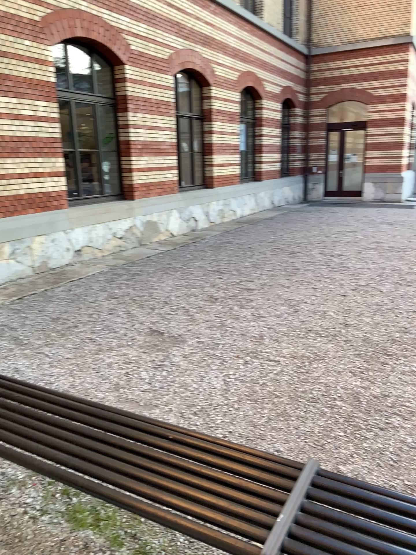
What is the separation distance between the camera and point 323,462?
254 cm

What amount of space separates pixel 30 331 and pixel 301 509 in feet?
11.9

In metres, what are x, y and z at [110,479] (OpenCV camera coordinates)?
(-0.36, 0.77, 1.70)

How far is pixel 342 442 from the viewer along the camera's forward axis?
2703mm

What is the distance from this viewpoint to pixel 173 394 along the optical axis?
3.33 metres

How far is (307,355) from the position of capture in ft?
12.8

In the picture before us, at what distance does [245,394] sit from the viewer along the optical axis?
130 inches

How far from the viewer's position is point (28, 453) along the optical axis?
1903 millimetres

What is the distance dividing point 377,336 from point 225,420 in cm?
194

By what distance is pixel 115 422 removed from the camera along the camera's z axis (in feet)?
6.94

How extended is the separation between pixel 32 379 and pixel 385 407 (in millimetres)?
2586

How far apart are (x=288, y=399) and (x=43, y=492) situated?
1.66 meters

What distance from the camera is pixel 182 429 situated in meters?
2.04

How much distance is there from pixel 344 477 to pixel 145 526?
98cm

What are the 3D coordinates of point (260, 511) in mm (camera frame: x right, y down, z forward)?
(179, 812, 1554)

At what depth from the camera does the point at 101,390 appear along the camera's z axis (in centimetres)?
340

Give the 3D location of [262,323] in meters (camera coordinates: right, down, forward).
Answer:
(0.56, 0.52, 4.67)
